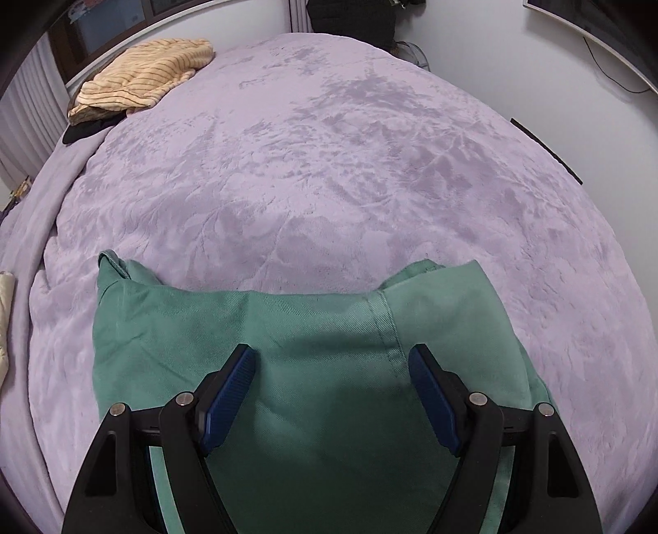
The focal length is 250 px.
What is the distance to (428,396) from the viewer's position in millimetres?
86

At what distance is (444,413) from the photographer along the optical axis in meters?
0.069

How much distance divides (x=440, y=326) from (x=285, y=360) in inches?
3.17

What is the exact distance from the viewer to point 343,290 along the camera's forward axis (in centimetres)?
14.8

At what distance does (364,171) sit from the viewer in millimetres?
193

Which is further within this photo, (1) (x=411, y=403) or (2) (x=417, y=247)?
(2) (x=417, y=247)

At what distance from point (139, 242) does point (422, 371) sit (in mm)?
232

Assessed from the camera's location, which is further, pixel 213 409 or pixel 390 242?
pixel 390 242

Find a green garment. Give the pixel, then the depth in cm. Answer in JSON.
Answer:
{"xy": [313, 341], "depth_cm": 12.0}

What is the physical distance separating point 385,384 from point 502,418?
0.207 ft

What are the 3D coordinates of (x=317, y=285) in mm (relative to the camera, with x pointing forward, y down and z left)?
(151, 4, 9)

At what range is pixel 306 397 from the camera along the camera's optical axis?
111mm

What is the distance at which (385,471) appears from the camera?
91mm

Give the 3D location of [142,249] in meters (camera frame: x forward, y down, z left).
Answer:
(0.171, -0.025, 0.162)

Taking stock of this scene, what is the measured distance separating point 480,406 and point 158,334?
6.16 inches

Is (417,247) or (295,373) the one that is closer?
(295,373)

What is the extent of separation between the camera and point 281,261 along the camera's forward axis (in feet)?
0.523

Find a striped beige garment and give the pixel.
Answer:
[148, 74]

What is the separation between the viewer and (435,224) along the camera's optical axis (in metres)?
0.170

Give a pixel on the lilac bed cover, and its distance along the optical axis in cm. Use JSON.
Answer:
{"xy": [329, 164], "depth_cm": 19.6}
